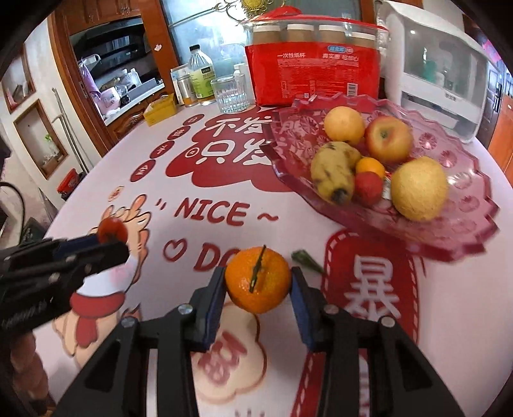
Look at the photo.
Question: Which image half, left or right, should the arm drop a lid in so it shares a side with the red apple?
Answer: right

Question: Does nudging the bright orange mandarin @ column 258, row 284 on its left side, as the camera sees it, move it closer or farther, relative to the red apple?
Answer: closer

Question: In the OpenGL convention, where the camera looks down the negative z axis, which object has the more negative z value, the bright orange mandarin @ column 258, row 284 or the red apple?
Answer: the red apple

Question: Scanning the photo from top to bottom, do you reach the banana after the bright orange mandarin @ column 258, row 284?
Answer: no

